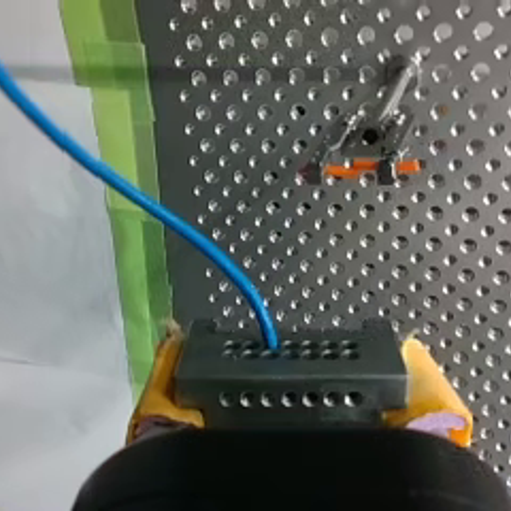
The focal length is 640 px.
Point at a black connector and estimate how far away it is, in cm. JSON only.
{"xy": [294, 384], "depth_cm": 11.0}
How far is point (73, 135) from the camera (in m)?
0.42
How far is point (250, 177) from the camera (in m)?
0.40
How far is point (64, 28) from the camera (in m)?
0.39
